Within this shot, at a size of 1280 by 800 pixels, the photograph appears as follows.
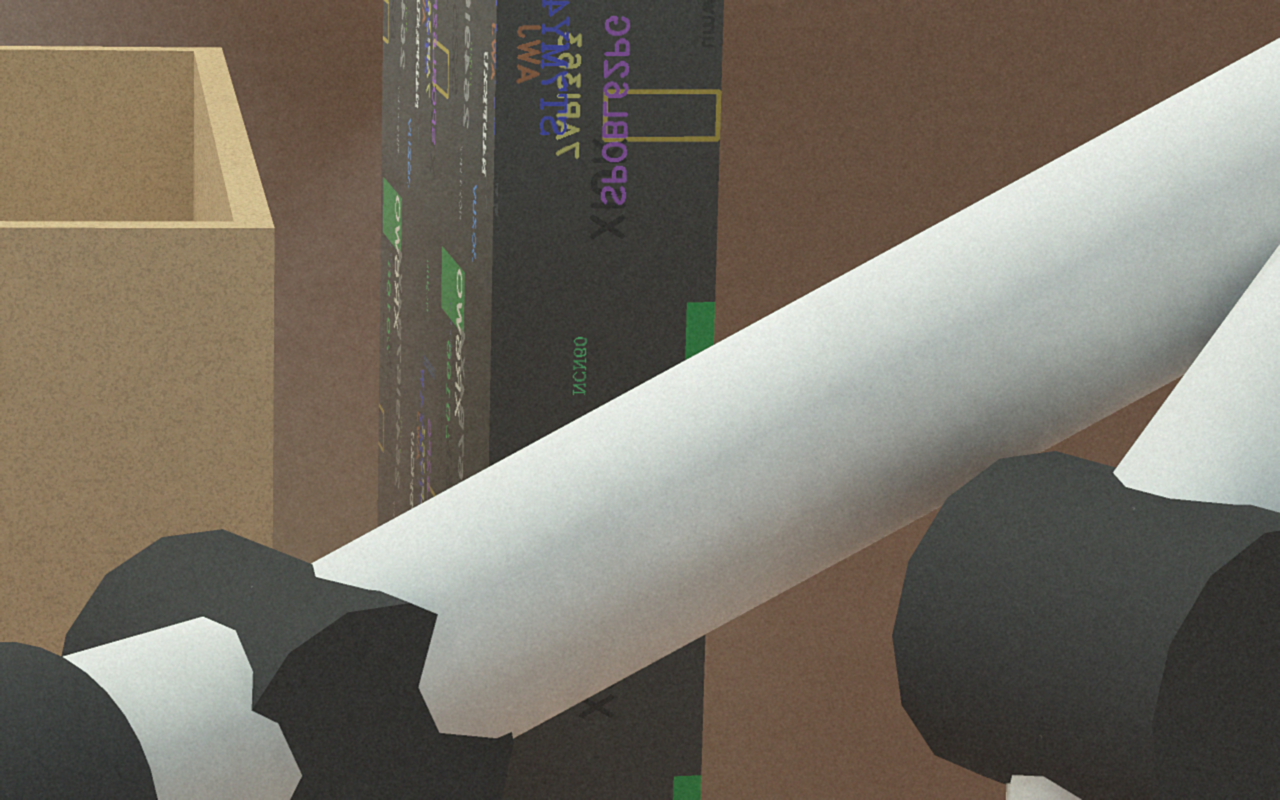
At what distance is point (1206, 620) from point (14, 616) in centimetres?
27.9

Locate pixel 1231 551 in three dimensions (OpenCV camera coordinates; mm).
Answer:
(91, 23, 604)

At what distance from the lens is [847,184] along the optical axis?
232.6 centimetres

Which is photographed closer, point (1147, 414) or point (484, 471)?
point (484, 471)

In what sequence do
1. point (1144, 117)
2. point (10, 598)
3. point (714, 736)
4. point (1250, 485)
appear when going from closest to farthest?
point (1250, 485) < point (1144, 117) < point (10, 598) < point (714, 736)

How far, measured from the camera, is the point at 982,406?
0.662 metres

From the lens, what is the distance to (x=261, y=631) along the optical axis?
0.653m

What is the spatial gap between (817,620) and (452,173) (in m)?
0.459

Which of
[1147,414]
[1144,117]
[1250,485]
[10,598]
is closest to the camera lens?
[1250,485]

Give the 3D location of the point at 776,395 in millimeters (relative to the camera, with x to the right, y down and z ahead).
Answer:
(23, -1, 662)

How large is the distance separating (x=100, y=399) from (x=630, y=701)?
0.166 metres

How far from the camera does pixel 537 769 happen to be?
2.906 ft

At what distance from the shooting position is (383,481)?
3.444 ft

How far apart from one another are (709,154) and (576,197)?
0.031 m

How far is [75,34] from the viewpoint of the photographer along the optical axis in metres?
2.976

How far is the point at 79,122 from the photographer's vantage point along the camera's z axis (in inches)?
41.58

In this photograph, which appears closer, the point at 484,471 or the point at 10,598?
the point at 484,471

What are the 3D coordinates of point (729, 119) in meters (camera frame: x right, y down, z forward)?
(0.059, -0.185, 2.595)

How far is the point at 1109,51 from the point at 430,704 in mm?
2427

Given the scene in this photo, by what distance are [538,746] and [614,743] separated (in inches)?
0.69

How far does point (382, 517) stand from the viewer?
1053 mm

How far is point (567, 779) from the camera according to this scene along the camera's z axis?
88.8cm
